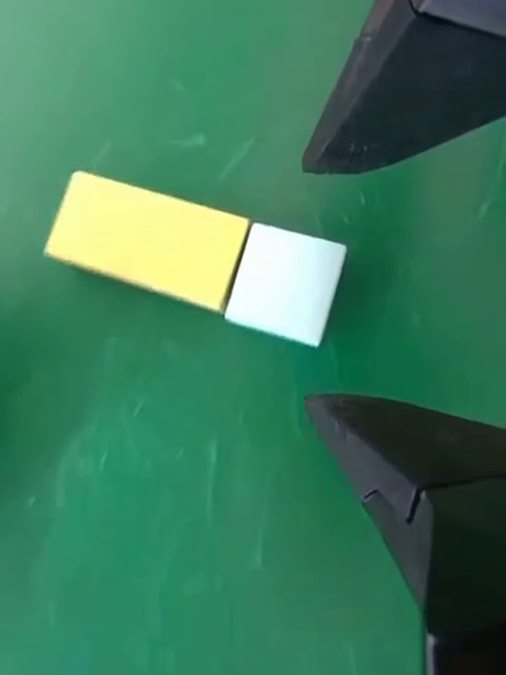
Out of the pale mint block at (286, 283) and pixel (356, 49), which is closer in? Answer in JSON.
{"estimate": "pixel (356, 49)"}

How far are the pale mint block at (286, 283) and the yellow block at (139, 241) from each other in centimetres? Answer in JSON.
{"estimate_cm": 4.9}

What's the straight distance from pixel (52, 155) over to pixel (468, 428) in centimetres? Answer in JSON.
{"estimate_cm": 16.9}

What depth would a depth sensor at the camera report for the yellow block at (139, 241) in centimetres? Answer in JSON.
{"estimate_cm": 14.8}

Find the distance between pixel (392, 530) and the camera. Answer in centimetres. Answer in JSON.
{"estimate_cm": 6.7}

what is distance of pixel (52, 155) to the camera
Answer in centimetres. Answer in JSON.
{"estimate_cm": 17.2}

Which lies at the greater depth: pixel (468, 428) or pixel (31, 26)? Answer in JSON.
{"estimate": "pixel (31, 26)"}

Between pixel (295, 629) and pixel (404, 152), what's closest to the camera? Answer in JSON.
{"estimate": "pixel (404, 152)"}

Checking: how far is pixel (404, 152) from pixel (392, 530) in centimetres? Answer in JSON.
{"estimate_cm": 7.2}

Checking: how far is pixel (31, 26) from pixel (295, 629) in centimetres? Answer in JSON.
{"estimate_cm": 24.2}

